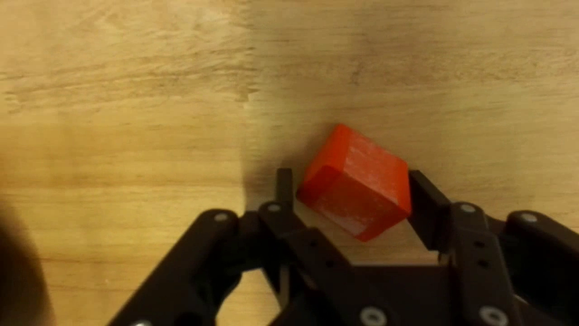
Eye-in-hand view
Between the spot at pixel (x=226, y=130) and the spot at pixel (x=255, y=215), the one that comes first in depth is the spot at pixel (x=255, y=215).
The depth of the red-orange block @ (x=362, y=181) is 136 mm.
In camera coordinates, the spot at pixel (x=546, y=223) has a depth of 114 mm.
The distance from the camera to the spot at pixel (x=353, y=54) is 153 mm.
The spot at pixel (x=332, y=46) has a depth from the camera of 153 mm.
